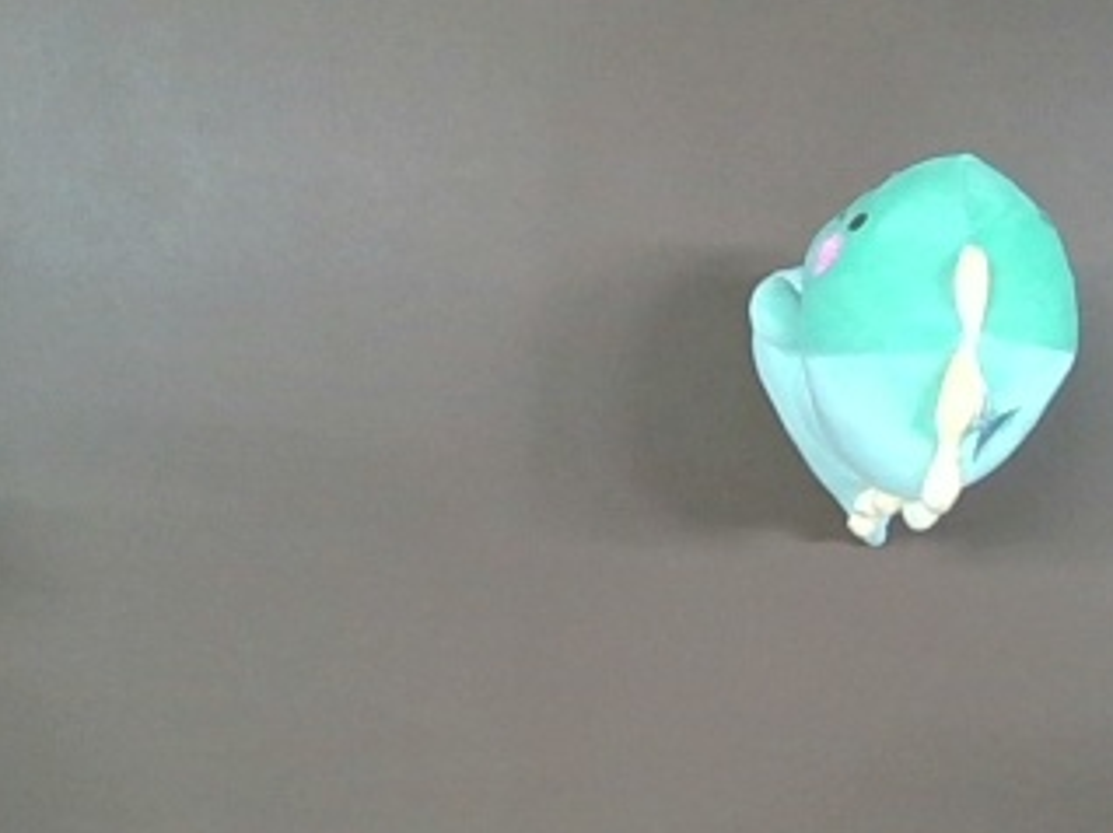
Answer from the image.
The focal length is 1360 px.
**Question:** How wide do my fingers need to spread to hold the pale green plush toy @ x=918, y=341, in inches? Number only.
**Answer:** 4.2

**Question:** Estimate depth: the pale green plush toy @ x=918, y=341. Answer in inches. Number only.
**Answer:** 18.8

